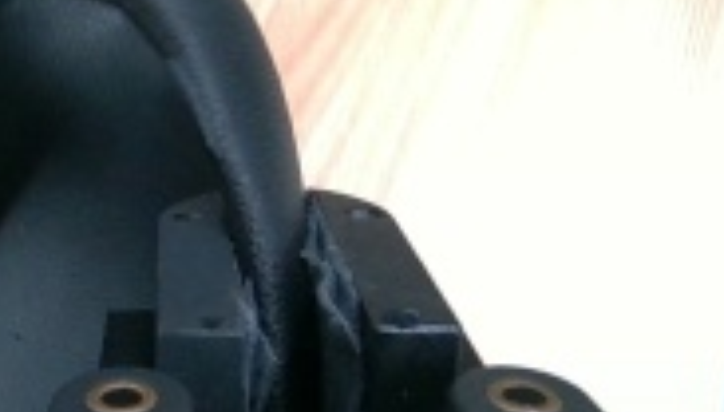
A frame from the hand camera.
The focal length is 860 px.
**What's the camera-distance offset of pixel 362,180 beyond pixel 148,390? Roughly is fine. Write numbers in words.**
Four inches

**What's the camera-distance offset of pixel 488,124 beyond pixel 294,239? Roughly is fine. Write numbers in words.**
Four inches

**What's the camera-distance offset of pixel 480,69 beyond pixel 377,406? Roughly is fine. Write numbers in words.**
Five inches

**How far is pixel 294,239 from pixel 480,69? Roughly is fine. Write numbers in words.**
Five inches

